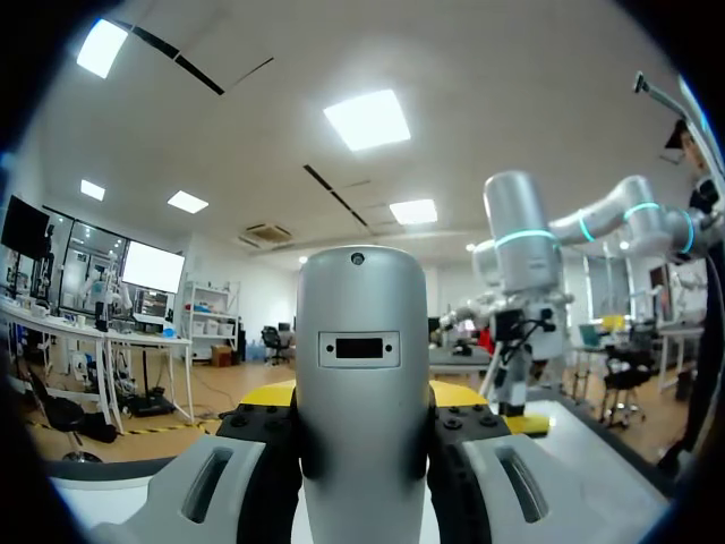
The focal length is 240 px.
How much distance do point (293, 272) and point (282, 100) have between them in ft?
16.25

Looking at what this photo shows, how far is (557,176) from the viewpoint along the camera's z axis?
79.44 inches

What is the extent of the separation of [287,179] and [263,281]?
3327 millimetres

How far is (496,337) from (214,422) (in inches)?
91.93

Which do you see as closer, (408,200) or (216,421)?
(216,421)

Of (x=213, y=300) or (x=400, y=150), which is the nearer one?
(x=400, y=150)

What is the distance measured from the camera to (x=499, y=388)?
25.9cm

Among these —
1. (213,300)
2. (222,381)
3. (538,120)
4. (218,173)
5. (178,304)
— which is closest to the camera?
(538,120)

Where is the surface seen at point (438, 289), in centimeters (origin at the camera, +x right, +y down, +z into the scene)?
(151.6, 19.3, 499.0)

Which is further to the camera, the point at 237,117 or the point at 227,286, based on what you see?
the point at 227,286

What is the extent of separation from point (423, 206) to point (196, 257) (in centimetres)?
436.4

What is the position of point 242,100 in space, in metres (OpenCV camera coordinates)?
(-1.055, -1.521, 1.386)

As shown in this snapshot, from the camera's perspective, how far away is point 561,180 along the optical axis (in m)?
2.07

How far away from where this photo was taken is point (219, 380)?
2800mm

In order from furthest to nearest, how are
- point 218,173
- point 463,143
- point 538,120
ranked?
point 218,173, point 463,143, point 538,120

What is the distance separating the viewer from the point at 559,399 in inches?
17.85

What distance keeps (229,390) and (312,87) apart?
3.42 metres

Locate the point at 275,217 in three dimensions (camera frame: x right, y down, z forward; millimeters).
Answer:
(-1487, -1025, 3578)

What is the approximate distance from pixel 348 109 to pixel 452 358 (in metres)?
2.09

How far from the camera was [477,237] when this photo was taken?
394.2 cm

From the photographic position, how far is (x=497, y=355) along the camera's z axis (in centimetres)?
28.9

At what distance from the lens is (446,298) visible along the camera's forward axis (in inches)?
192.94

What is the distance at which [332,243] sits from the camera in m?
4.67
